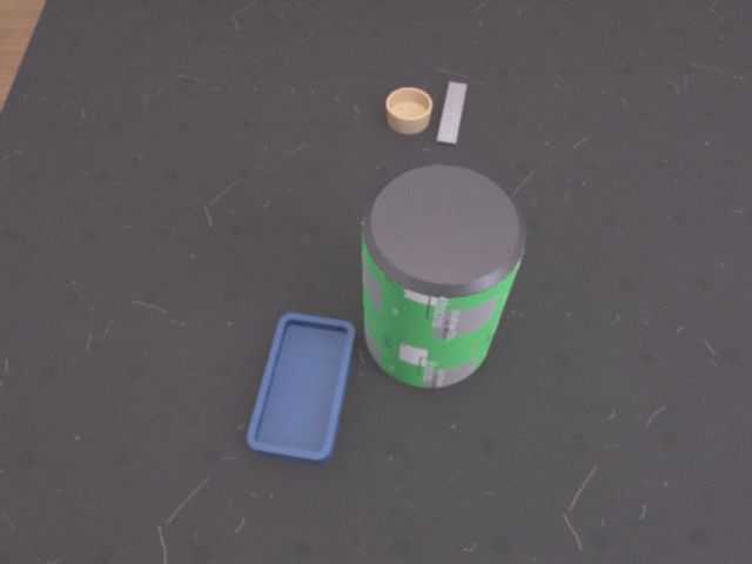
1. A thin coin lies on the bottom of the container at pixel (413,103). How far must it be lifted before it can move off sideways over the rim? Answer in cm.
Approximately 1.1cm
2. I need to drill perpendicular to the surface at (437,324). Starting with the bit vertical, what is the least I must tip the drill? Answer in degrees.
Approximately 90°
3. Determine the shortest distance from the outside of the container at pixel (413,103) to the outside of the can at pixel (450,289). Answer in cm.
Approximately 12.5cm
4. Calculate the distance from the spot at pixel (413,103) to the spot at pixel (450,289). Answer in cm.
Approximately 24.8cm
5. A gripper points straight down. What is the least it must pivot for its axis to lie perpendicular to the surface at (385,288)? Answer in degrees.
Approximately 90°
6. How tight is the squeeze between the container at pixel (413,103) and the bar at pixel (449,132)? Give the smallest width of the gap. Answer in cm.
Approximately 0.9cm
